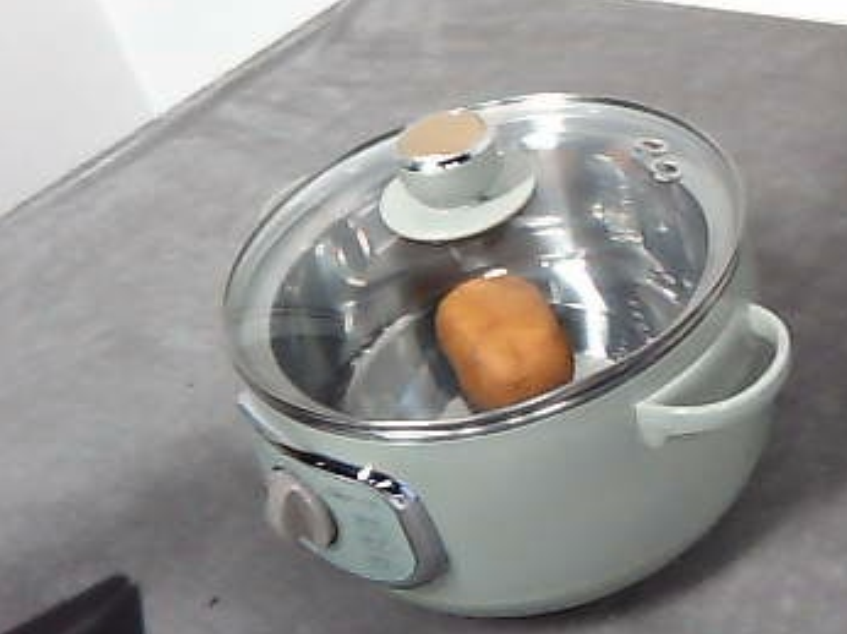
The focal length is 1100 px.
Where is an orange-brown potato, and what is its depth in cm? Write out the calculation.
Location: (505, 341)
Edge pixels: (449, 364), (555, 313)
Span in pixels = √((555 - 449)² + (364 - 313)²) = 118 px
Real span ≈ 5.7 cm
Distance = focal length × real span / span in pixels = 1100 × 5.7 / 118 = 53.1 cm
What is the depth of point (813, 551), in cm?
50.2
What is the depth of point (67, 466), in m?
0.652
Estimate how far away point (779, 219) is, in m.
0.693
